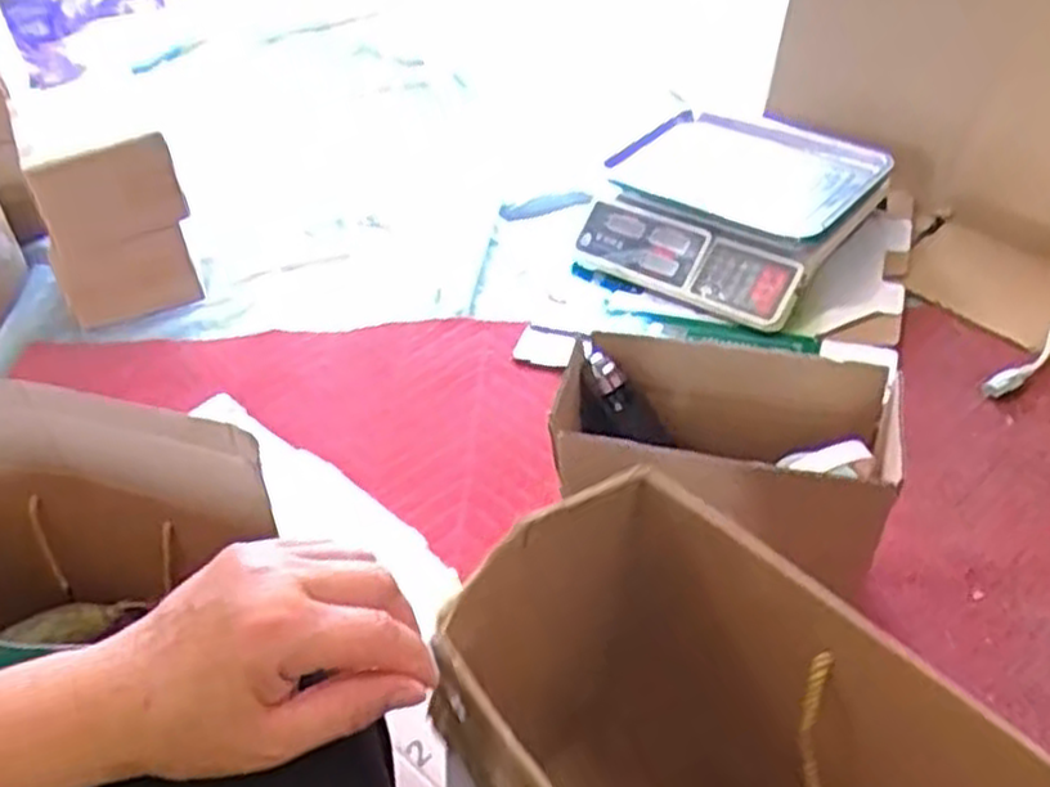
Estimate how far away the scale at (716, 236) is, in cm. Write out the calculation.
Endpoints: (604, 161), (843, 240)
Actual span ≈ 35.4 cm
Span in the image = √((843 - 604)² + (240 - 161)²) = 252 px
Focal length ≈ 930 px
Depth = focal length · actual span / span in the image = 930 · 35.4 / 252 = 130.6 cm
